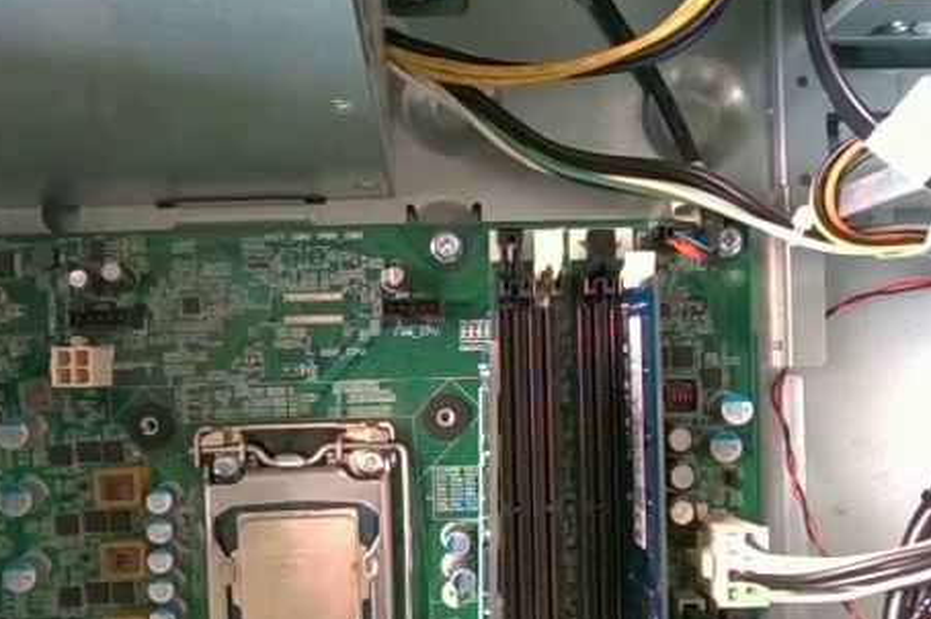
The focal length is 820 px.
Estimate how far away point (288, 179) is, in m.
0.19
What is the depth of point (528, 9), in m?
0.22
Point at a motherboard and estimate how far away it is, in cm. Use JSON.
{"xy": [179, 507], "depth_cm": 20.4}
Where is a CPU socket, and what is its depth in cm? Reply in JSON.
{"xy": [302, 527], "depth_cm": 20.2}
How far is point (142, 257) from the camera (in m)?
0.21
